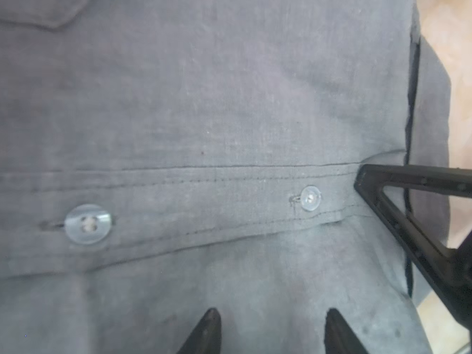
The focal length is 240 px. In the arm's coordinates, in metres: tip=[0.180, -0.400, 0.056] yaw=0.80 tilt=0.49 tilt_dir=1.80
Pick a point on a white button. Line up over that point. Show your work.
White button: at (87, 220)
Spot straight below the gripper: (261, 307)
Error right in the image ≈ -0.063 m
Error up in the image ≈ 0.041 m
Image right, in the arm's axes = (cos(yaw), sin(yaw)) = (cos(0.80), sin(0.80)) = (0.697, 0.717)
Image up, in the arm's axes = (-sin(yaw), cos(yaw)) = (-0.717, 0.697)
Move = error right × image right + error up × image up = -0.063 × (0.697, 0.717) + 0.041 × (-0.717, 0.697) = (-0.073, -0.017) m
Goal = tip + move = (0.180, -0.400) + (-0.073, -0.017) = (0.107, -0.417) m
Distance to move = √((-0.073)² + (-0.017)²) = 0.075 m
Already lined up (within 0.02 m)? 0.075 ≥ 0.02, so no
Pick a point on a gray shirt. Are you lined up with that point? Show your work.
Gray shirt: at (167, 99)
Spot straight below the gripper: (261, 307)
Error right in the image ≈ -0.037 m
Error up in the image ≈ 0.083 m
Image right, in the arm's axes = (cos(yaw), sin(yaw)) = (cos(0.80), sin(0.80)) = (0.697, 0.717)
Image up, in the arm's axes = (-sin(yaw), cos(yaw)) = (-0.717, 0.697)
Move = error right × image right + error up × image up = -0.037 × (0.697, 0.717) + 0.083 × (-0.717, 0.697) = (-0.085, 0.031) m
Goal = tip + move = (0.180, -0.400) + (-0.085, 0.031) = (0.095, -0.369) m
Distance to move = √((-0.085)² + 0.031²) = 0.090 m
Lined up (within 0.02 m)? 0.090 ≥ 0.02, so no
